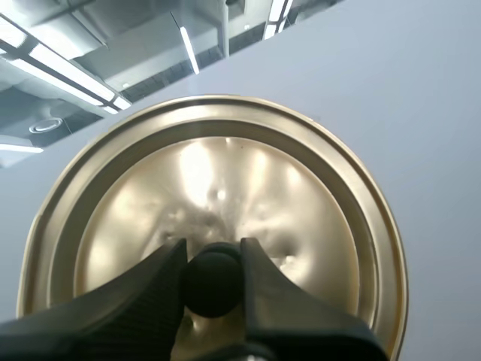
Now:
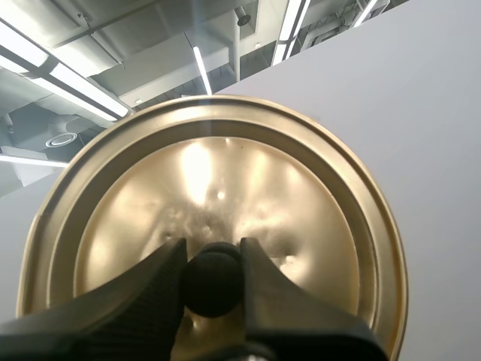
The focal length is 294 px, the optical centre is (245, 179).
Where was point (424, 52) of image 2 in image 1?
out of view
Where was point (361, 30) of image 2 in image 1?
out of view
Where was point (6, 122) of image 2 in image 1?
out of view
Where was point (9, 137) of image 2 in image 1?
out of view
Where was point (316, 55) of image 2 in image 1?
out of view
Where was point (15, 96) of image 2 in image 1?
out of view
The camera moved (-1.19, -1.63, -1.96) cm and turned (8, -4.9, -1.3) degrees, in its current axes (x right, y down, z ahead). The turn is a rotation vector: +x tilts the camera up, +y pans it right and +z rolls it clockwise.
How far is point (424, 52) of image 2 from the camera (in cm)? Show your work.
Same point in image 1: out of view, so can't triangulate
Depth: about 38.0 cm
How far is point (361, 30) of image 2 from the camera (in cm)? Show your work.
Same point in image 1: out of view, so can't triangulate
Depth: about 39.6 cm
